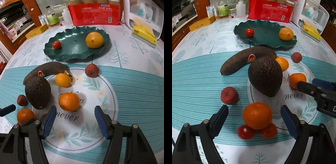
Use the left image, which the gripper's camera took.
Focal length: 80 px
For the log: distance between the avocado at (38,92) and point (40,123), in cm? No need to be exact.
~8 centimeters
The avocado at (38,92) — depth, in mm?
~127 millimeters
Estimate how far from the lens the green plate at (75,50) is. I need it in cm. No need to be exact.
~24 centimeters
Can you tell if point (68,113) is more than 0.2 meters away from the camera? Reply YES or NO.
NO
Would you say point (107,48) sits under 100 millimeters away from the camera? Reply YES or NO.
NO
